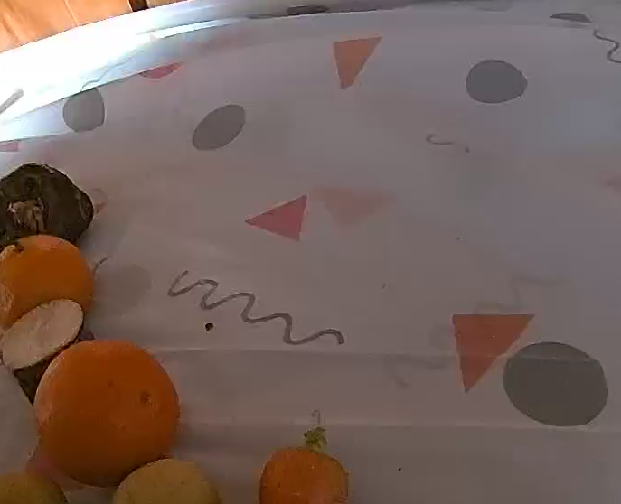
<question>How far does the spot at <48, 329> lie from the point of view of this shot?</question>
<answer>6.2 in</answer>
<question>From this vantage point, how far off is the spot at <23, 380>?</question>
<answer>5.8 in</answer>
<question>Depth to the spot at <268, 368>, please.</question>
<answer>6.3 in</answer>
